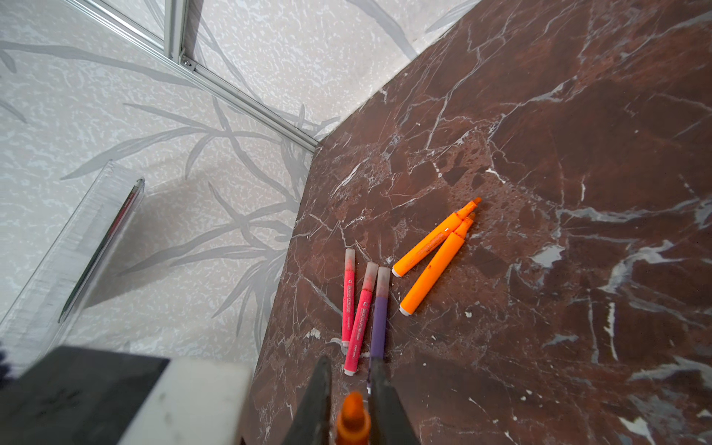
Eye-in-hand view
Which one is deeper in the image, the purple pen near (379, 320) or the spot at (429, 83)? the spot at (429, 83)
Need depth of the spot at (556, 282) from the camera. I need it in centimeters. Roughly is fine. 19 centimeters
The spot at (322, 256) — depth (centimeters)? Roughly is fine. 49 centimeters
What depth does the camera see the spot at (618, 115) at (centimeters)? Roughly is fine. 19 centimeters
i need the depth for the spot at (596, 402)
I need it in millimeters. 151 millimeters
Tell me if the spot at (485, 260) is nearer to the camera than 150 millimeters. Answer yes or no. no
